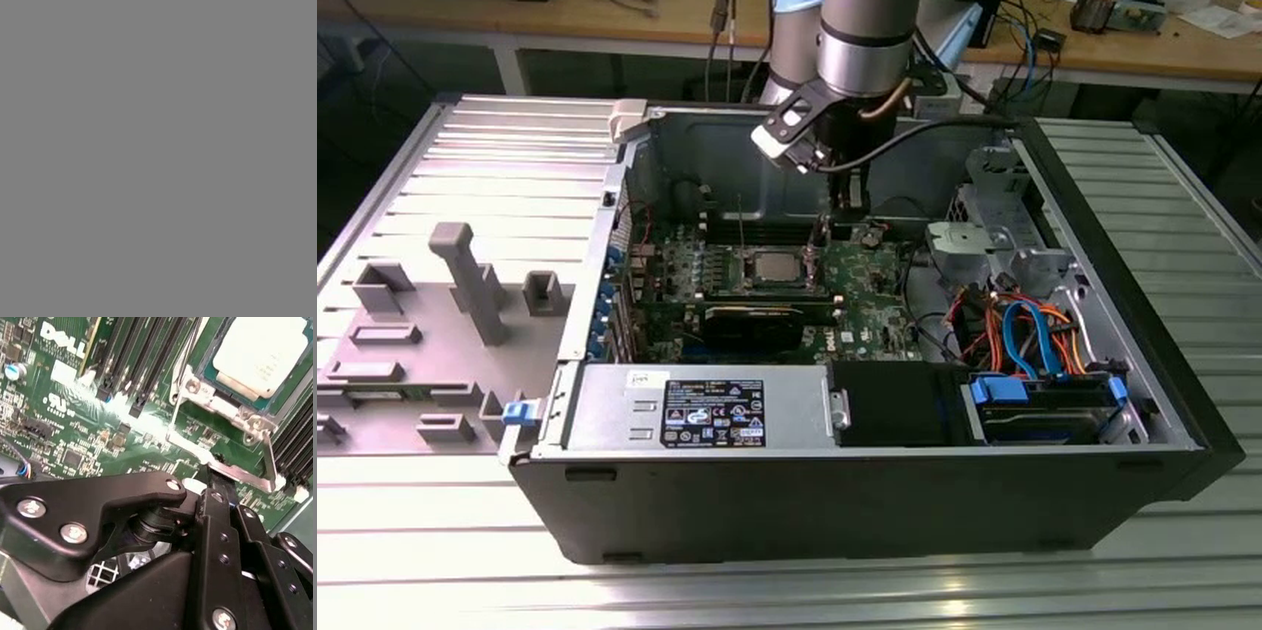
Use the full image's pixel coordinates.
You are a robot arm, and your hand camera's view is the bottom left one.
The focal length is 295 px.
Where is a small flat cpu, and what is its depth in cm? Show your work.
Pixel: (261, 354)
Opposite edges: (227, 332), (292, 368)
Size in pixels = √((292 − 227)² + (368 − 332)²) = 74 px
Real size ≈ 4.3 cm
Depth = focal length × real size / size in pixels = 295 × 4.3 / 74 = 17.1 cm
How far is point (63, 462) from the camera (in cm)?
20.9
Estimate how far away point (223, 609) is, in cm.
6.7
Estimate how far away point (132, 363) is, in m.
0.171
